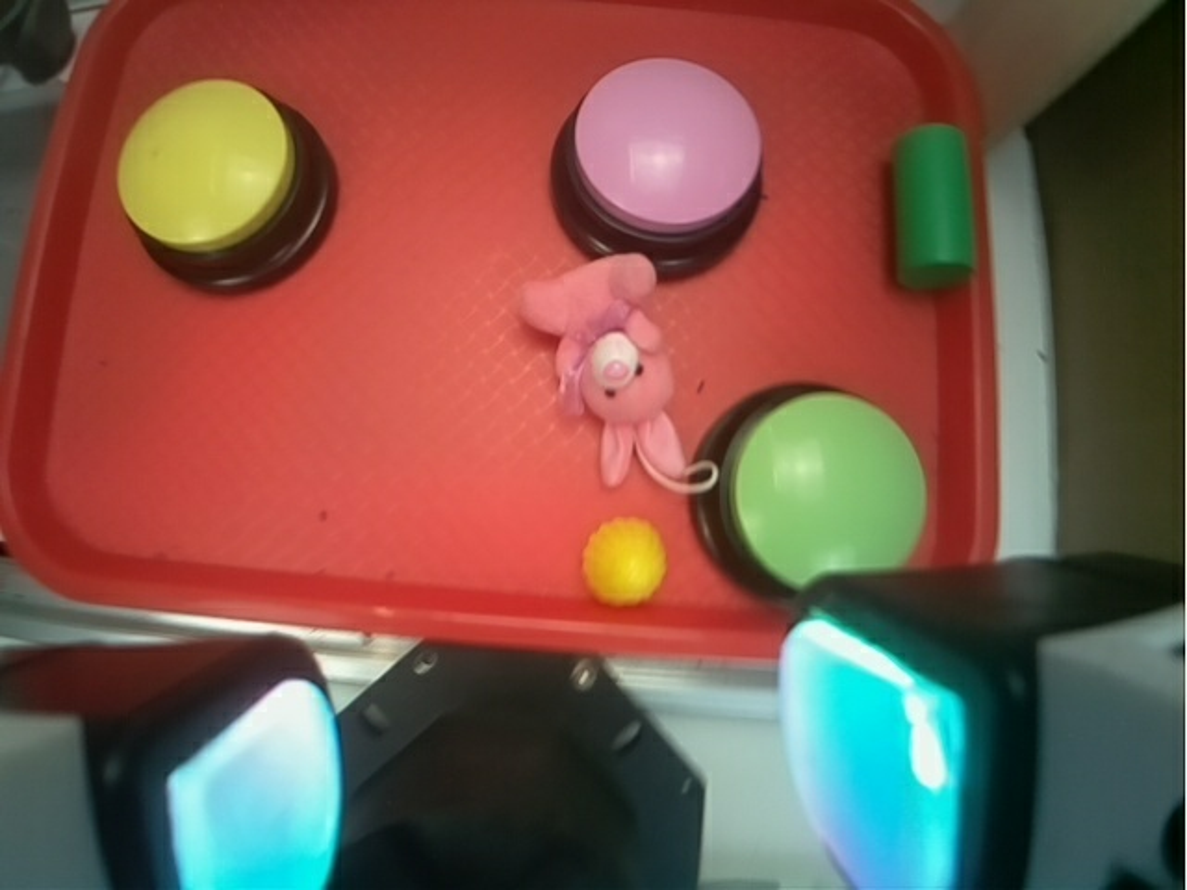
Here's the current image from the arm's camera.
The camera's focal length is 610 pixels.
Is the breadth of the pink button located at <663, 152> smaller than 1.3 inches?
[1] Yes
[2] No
2
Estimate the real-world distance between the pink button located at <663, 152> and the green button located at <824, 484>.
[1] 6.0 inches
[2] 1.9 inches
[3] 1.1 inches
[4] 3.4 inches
1
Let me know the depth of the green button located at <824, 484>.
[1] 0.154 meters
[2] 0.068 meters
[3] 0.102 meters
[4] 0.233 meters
4
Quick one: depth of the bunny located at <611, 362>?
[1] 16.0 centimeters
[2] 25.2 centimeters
2
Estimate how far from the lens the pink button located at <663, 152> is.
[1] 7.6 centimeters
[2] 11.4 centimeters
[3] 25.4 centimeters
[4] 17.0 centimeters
3
